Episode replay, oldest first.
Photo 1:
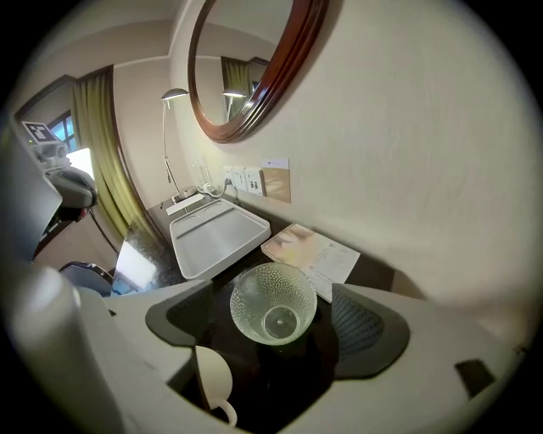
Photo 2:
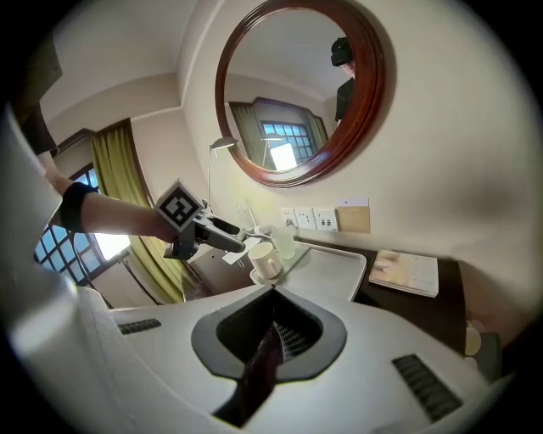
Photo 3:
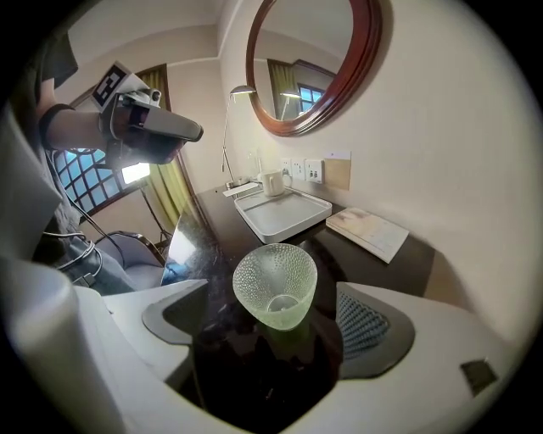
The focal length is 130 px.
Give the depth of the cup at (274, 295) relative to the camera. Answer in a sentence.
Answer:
From the viewpoint of this photo, the cup at (274, 295) is 0.106 m away.
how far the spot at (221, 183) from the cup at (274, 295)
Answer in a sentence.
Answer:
The straight-line distance between the spot at (221, 183) and the cup at (274, 295) is 1.560 m.
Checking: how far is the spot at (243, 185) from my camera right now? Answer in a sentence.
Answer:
The spot at (243, 185) lies at roughly 0.819 m from the camera.
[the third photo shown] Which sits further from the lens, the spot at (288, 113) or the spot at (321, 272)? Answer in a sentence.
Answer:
Of the spot at (321, 272) and the spot at (288, 113), the one farther from the camera is the spot at (288, 113).
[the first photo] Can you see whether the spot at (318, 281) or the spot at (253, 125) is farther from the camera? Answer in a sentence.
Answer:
Seen from the camera, of the spot at (318, 281) and the spot at (253, 125) the further one is the spot at (253, 125).
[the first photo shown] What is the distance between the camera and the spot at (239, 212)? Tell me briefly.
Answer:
The spot at (239, 212) sits 0.418 m from the camera.
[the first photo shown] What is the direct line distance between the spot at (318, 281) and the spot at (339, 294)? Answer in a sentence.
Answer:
The segment joining the spot at (318, 281) and the spot at (339, 294) has a length of 0.138 m.
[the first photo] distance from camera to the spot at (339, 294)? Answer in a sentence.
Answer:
By my estimate, the spot at (339, 294) is 0.068 m from the camera.
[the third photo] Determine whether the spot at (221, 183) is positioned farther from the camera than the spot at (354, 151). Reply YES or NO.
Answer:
YES
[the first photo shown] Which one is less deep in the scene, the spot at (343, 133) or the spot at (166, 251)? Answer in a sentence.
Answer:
Out of the spot at (343, 133) and the spot at (166, 251), closest to the camera is the spot at (343, 133).
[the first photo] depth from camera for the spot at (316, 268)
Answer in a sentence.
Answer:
Measured from the camera, the spot at (316, 268) is 0.212 m away.
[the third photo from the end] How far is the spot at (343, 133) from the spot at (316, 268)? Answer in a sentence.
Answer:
As the crow flies, the spot at (343, 133) to the spot at (316, 268) is 0.240 m.
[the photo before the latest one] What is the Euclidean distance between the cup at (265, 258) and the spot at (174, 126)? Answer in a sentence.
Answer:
The spot at (174, 126) lies at a distance from the cup at (265, 258) of about 1.644 m.
